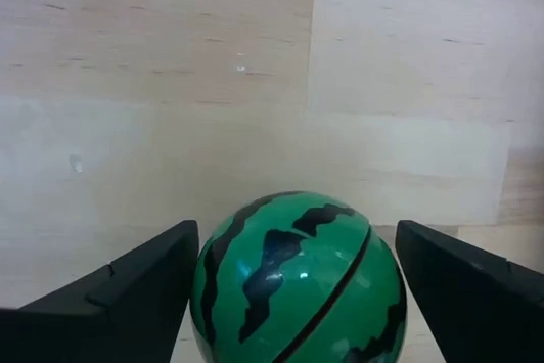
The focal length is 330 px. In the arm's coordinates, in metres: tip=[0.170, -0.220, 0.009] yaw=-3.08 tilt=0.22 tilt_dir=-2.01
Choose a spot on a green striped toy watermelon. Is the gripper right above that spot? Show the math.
Green striped toy watermelon: at (299, 298)
Spot straight below the gripper: (308, 233)
Gap right in the picture ≈ -0.008 m
Gap up in the picture ≈ -0.003 m
Picture right, in the arm's axes = (cos(yaw), sin(yaw)) = (cos(-3.08), sin(-3.08)) = (-0.998, -0.062)
Picture up, in the arm's axes = (-sin(yaw), cos(yaw)) = (0.062, -0.998)
Move = gap right × picture right + gap up × picture up = -0.008 × (-0.998, -0.062) + (-0.003) × (0.062, -0.998) = (0.008, 0.003) m
New position = tip + move = (0.170, -0.220) + (0.008, 0.003) = (0.178, -0.217) m
Length of the move = √(0.008² + 0.003²) = 0.009 m
Lined up (within 0.02 m)? 0.009 < 0.02, so yes
